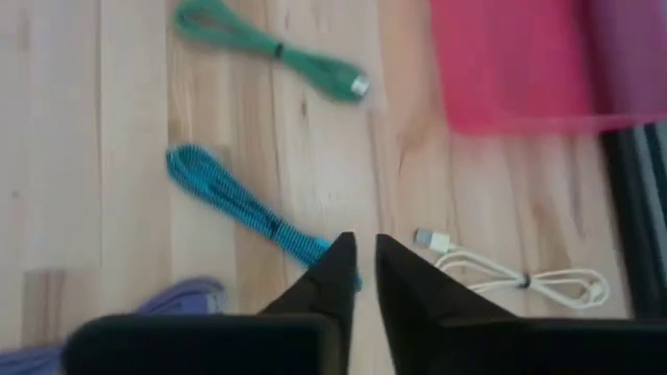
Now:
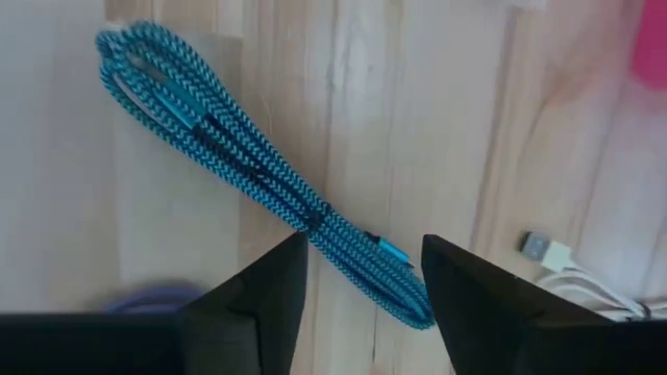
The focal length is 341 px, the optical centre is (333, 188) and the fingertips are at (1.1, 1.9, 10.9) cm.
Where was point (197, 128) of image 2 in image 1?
[211, 185]
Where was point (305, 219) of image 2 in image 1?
[269, 226]
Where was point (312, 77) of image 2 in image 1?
[266, 156]
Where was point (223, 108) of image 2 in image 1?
[223, 176]
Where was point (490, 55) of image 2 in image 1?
[362, 135]
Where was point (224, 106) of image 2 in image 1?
[224, 175]
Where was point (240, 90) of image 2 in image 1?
[231, 167]
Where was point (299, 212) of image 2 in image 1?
[265, 223]
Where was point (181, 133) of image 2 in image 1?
[203, 188]
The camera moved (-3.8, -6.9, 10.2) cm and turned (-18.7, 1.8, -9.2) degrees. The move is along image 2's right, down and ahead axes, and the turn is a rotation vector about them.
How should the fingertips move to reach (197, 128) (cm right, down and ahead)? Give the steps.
In image 1: (211, 185)
Lens distortion: small
Without the rotation = (211, 185) rotated by (18.7, -1.8, 9.2) degrees = (201, 46)
Parallax in y = 46 - 128 = -82 px
Pixels from centre = 46 - 188 = -142 px
Depth = (focal length * move down - pixels from centre * move ahead) / parallax = (341 * (-6.9) - (-142) * 10.2) / (-82) = (-2352.9 - (-1448.4)) / (-82) = -904.5 / (-82) = 11.0 cm
Right of the camera = (x - centre x) * depth / focal length = (197 - 333) * 11.0 / 341 = -4.4 cm
Down from the camera = (y - centre y) * depth / focal length = (128 - 188) * 11.0 / 341 = -1.9 cm
From the fingertips = (right, down, depth) - fingertips = (-4.4, -1.9, 11.0) - (1.1, 1.9, 10.9) = (-5.5, -3.8, 0.1) cm
Between the fingers? no
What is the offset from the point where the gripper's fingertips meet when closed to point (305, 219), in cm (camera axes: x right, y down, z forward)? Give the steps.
In image 1: (269, 226)
Lens distortion: small
Without the rotation = (269, 226) rotated by (18.7, -1.8, 9.2) degrees = (260, 102)
Parallax in y = 102 - 219 = -117 px
Pixels from centre = 102 - 188 = -86 px
Depth = (focal length * move down - pixels from centre * move ahead) / parallax = (341 * (-6.9) - (-86) * 10.2) / (-117) = (-2352.9 - (-877.2)) / (-117) = -1475.7 / (-117) = 12.6 cm
Right of the camera = (x - centre x) * depth / focal length = (305 - 333) * 12.6 / 341 = -1.0 cm
Down from the camera = (y - centre y) * depth / focal length = (219 - 188) * 12.6 / 341 = 1.1 cm
From the fingertips = (right, down, depth) - fingertips = (-1.0, 1.1, 12.6) - (1.1, 1.9, 10.9) = (-2.1, -0.8, 1.7) cm
Between the fingers? no
